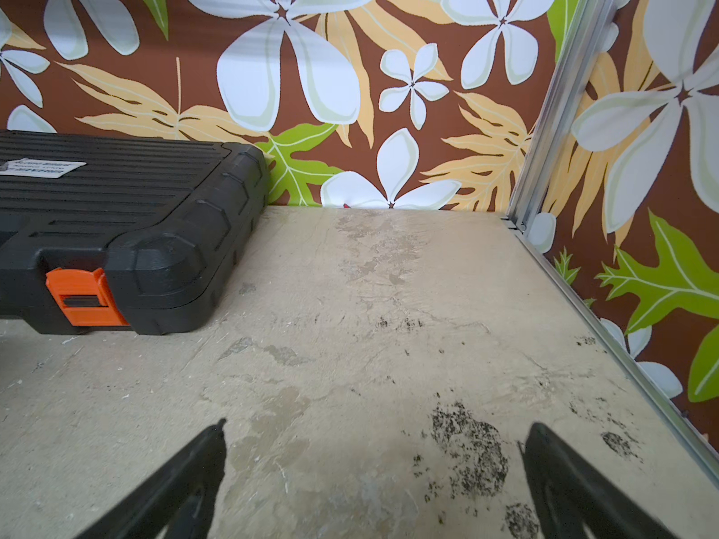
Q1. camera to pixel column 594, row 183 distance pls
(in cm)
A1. ~38.1 cm

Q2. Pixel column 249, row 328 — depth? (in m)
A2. ~0.272 m

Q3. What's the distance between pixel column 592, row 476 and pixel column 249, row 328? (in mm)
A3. ~253 mm

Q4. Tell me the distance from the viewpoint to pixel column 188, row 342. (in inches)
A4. ~10.2 in

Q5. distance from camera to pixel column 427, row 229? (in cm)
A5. ~42.8 cm

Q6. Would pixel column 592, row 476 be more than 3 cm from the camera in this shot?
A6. yes

